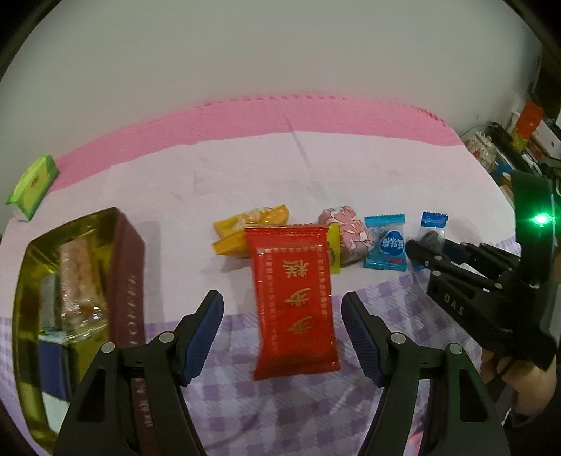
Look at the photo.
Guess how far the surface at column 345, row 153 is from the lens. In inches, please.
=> ~11.2 inches.
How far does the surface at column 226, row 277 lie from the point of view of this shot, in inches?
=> ~6.9 inches.
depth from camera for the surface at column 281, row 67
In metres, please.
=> ~0.331 metres.
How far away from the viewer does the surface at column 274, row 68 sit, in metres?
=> ~0.331 metres.
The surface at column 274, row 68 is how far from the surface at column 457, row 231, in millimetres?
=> ~425 millimetres.
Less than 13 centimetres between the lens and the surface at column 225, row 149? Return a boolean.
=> False
